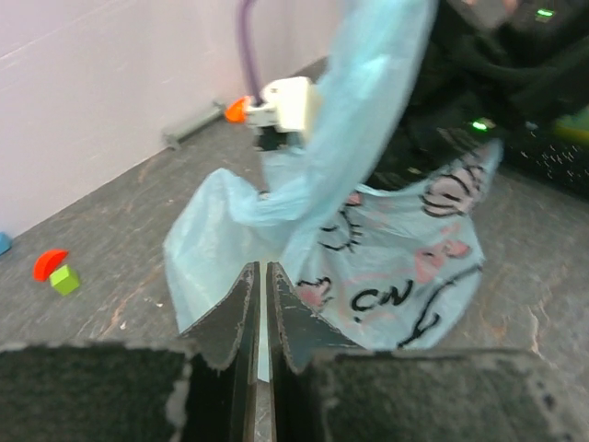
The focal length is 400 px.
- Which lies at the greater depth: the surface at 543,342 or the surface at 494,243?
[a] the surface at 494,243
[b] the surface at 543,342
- [a] the surface at 494,243
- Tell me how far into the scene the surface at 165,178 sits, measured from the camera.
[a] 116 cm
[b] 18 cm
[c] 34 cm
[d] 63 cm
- [d] 63 cm
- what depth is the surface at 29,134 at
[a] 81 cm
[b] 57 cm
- [b] 57 cm
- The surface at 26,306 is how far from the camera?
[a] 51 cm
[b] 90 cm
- [a] 51 cm
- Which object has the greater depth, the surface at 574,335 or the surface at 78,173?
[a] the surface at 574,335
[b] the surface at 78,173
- [b] the surface at 78,173
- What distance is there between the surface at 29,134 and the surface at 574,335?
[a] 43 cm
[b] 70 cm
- [b] 70 cm
